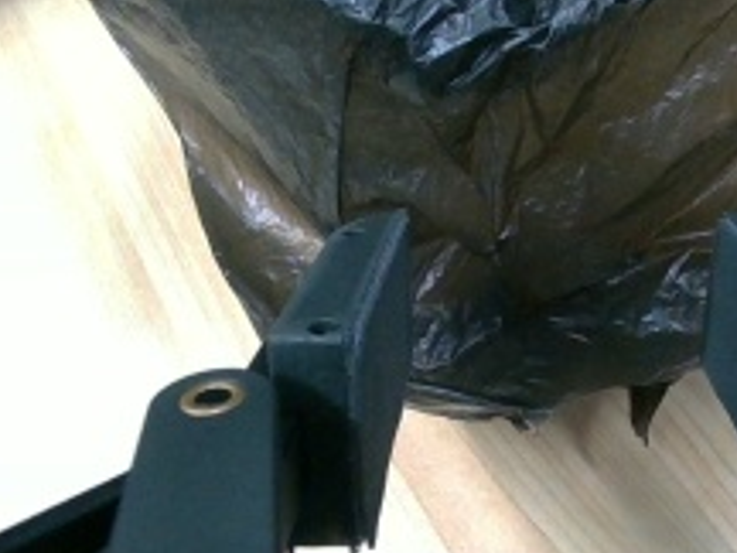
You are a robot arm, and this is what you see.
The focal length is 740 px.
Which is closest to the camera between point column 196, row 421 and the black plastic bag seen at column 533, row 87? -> Point column 196, row 421
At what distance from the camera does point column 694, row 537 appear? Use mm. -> 175 mm
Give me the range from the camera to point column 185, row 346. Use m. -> 0.253 m
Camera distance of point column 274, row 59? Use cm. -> 10.6 cm
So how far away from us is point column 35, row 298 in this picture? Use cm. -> 28.3 cm
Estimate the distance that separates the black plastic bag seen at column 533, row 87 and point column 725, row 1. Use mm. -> 28 mm
